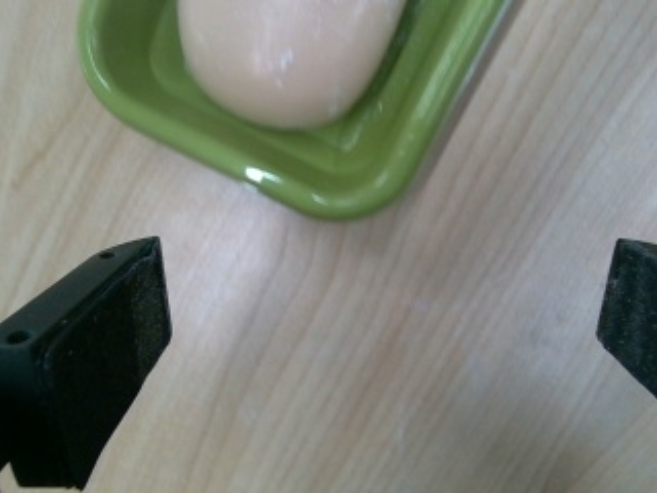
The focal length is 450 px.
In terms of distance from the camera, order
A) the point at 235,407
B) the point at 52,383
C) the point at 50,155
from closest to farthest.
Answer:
the point at 52,383
the point at 50,155
the point at 235,407

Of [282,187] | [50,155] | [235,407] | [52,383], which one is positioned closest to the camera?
[52,383]

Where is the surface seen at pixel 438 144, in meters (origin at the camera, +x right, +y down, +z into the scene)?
(0.035, -0.032, 0.141)

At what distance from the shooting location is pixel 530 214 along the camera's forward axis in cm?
14.2

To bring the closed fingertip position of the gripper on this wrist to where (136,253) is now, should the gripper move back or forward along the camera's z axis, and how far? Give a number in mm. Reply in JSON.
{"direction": "back", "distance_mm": 26}

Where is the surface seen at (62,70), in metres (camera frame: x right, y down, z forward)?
(-0.088, -0.058, 0.148)

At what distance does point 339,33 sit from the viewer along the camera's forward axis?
102 millimetres

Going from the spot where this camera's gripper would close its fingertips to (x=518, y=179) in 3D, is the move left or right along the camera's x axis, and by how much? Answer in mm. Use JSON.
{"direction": "right", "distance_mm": 48}

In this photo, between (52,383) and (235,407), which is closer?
(52,383)

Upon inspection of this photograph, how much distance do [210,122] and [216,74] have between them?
0.014 m

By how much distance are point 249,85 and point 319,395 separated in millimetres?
115

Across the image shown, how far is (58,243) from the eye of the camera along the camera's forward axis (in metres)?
0.165

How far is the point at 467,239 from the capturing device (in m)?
0.147

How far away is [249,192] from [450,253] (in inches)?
2.80

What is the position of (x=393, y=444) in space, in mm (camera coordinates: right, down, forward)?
(25, 76, 170)

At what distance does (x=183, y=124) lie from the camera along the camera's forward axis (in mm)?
110

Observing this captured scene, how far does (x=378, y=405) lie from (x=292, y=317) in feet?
0.154

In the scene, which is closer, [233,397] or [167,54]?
[167,54]

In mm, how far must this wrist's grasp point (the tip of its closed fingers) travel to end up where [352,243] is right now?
42

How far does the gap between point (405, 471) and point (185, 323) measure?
0.336ft

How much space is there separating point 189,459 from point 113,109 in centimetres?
14.3

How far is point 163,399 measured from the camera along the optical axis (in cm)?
17.9

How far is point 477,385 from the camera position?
159mm

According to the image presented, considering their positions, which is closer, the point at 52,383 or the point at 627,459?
the point at 52,383

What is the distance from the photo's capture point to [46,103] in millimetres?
151

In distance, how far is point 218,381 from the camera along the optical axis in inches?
6.85

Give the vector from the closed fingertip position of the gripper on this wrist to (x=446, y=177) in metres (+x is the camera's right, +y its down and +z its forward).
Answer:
(0.026, -0.024, 0.032)
